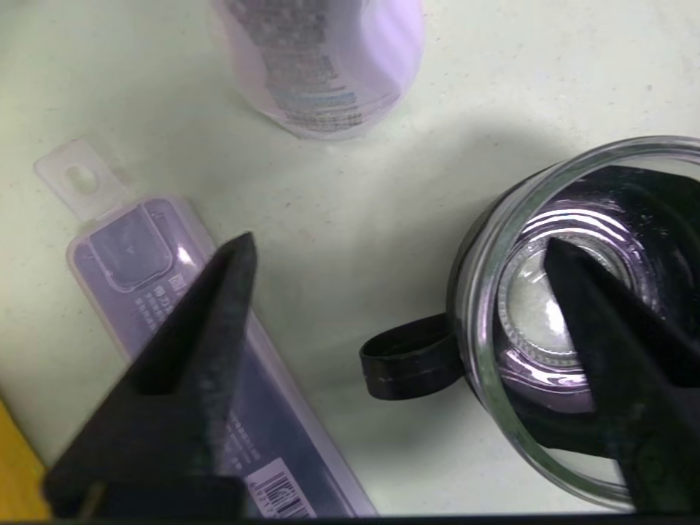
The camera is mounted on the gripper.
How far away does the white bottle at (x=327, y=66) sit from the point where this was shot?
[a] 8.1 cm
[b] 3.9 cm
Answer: [a] 8.1 cm
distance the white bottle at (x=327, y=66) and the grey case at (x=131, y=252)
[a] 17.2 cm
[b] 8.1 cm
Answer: [b] 8.1 cm
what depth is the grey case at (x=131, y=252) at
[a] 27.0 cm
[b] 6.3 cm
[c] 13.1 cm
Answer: [c] 13.1 cm
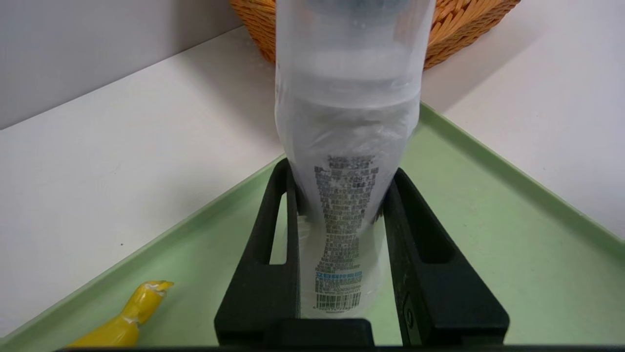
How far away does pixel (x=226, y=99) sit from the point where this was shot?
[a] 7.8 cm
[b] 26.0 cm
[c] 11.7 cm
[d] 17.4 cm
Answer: [b] 26.0 cm
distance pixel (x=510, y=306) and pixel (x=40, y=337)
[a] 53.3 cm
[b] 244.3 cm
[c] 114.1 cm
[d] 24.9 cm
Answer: [d] 24.9 cm
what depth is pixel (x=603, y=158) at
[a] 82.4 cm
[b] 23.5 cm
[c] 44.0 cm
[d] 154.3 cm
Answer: [b] 23.5 cm
